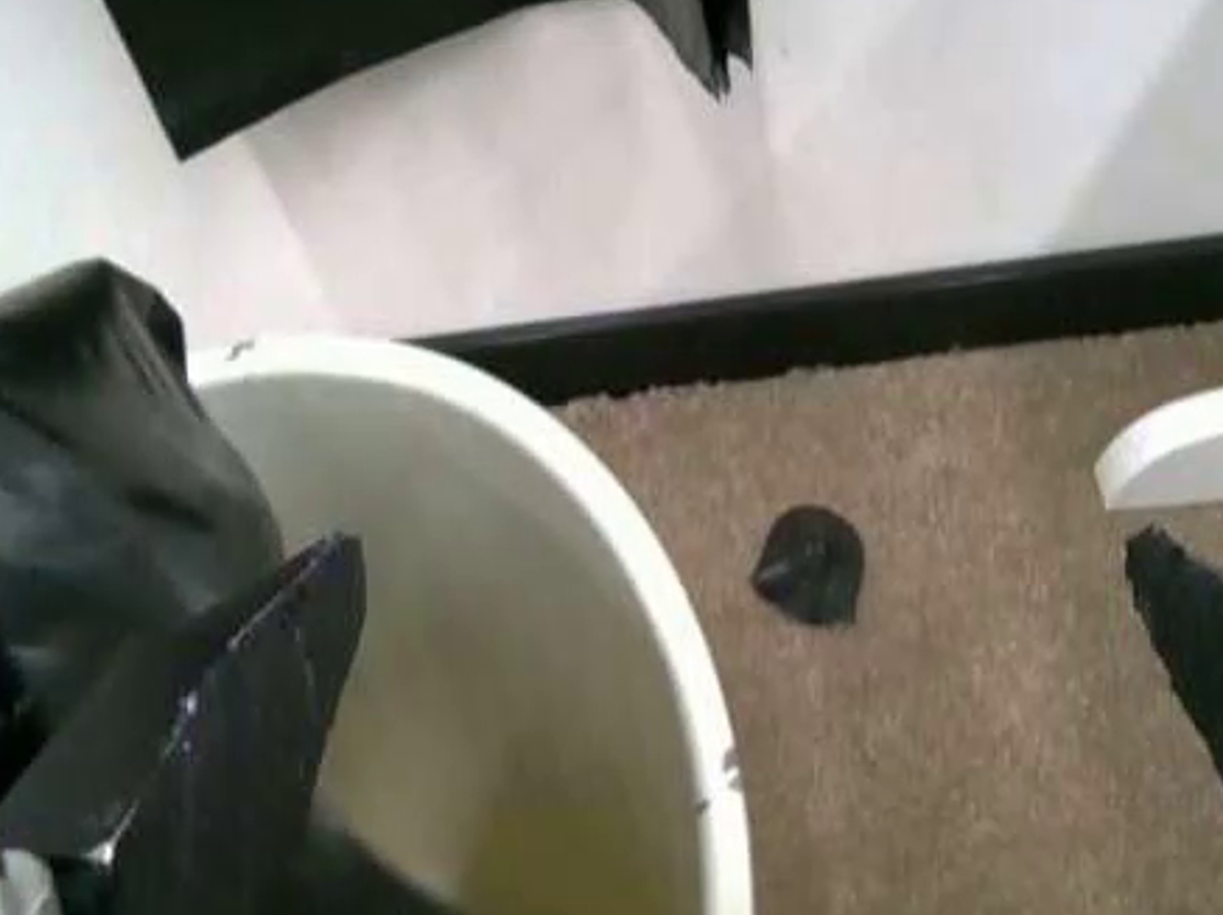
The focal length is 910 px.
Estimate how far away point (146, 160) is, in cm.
48.7
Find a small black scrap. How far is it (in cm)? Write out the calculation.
Pixel: (810, 561)
Edges: (759, 553), (862, 577)
Size in the image = sqrt((862 - 759)^2 + (577 - 553)^2) = 106 px
Actual size: about 6.2 cm
Distance = focal length * actual size / size in the image = 910 * 6.2 / 106 = 53.2 cm
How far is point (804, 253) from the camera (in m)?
0.55
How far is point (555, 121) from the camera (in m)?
0.49
